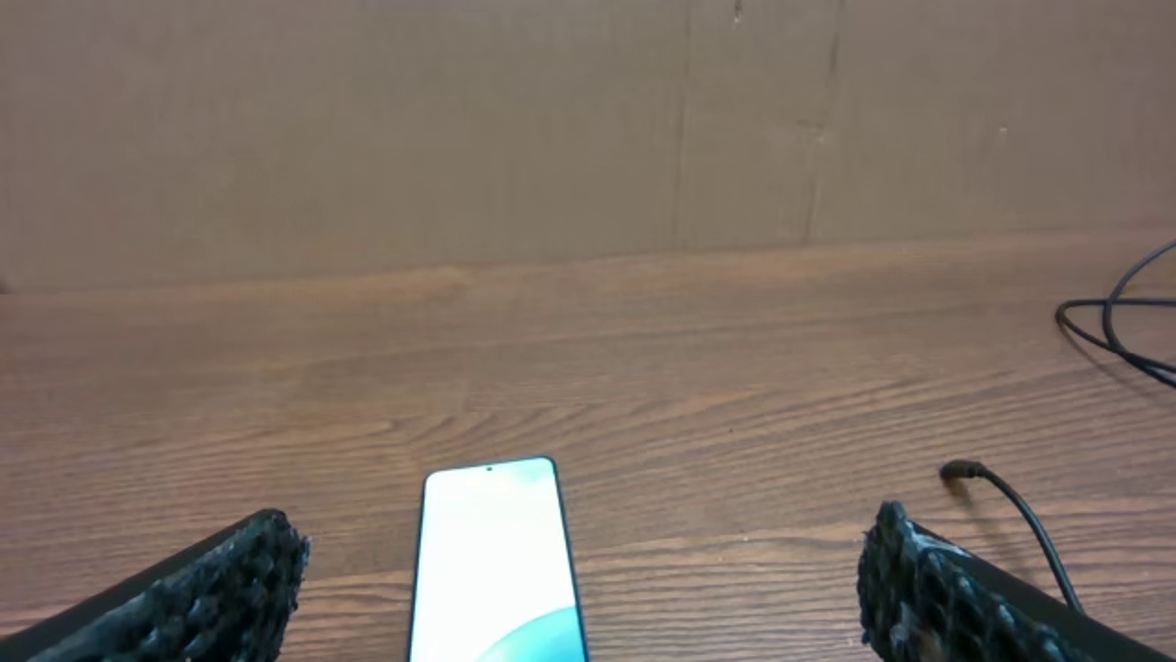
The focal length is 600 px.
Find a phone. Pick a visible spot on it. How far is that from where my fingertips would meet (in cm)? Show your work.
Where the fingertips would meet: pixel (583, 543), depth ≈ 9.5 cm
Phone: pixel (497, 598), depth ≈ 27.3 cm
Forward = object depth - fingertip depth = 27.3 - 9.5 = 17.8 cm
Right of the fingertips ≈ -4.2 cm
Down from the fingertips ≈ 8.9 cm
Straight-line distance = √(forward² + right² + down²) = √(17.8² + (-4.2)² + 8.9²) = 20.3 cm
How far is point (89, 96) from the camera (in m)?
0.521
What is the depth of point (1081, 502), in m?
0.323
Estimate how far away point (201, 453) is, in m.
0.379
